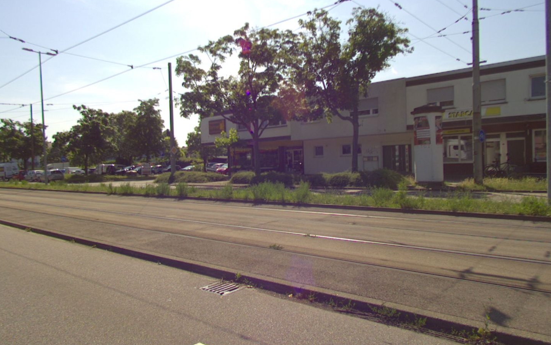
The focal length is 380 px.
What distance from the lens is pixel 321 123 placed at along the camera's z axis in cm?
3207

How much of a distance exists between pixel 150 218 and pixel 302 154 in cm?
3342

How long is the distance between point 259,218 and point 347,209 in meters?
2.84

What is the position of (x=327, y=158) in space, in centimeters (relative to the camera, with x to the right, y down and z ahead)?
(450, -118, 3418)

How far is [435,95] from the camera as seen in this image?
88.1 feet

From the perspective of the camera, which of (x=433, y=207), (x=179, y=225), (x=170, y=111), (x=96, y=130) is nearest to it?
(x=179, y=225)

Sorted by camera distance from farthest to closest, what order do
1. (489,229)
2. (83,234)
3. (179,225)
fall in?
(179,225) → (83,234) → (489,229)

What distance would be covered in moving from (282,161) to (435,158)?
18625 millimetres

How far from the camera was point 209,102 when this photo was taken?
27.5 metres

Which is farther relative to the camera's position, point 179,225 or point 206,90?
point 206,90

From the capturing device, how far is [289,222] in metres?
9.53

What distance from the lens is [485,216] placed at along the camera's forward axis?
950 centimetres

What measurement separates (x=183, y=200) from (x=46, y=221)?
5.94 m

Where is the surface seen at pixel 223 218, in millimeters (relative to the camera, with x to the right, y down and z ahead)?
(-1452, 1246, 10582)

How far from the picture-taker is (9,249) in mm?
7530

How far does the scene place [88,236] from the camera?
331 inches

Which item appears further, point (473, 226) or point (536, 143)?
point (536, 143)

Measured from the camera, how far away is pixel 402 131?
92.2 ft

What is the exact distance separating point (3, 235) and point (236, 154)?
32.0 metres

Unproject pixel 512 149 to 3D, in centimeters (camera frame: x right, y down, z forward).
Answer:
(1579, -148, 2676)

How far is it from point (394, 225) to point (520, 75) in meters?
20.2

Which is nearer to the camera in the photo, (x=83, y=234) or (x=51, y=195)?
(x=83, y=234)

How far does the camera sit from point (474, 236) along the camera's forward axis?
7.36 meters
